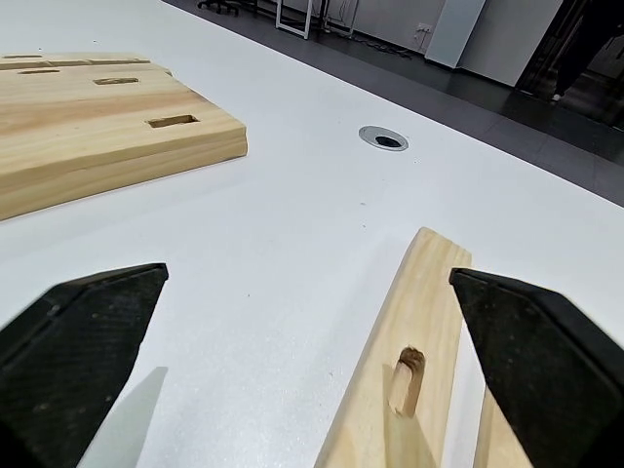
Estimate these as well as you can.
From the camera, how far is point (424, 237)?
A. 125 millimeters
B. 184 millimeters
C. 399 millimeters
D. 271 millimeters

B

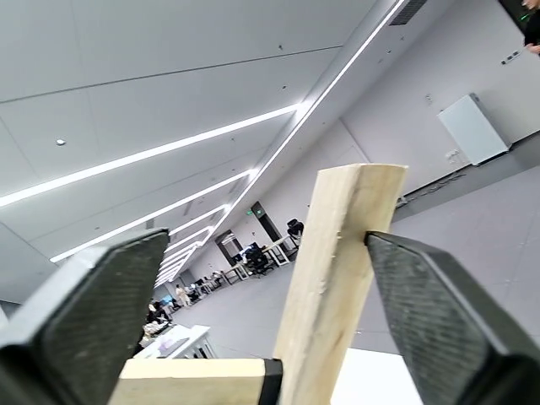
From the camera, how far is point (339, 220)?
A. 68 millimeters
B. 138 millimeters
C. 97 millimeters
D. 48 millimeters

C

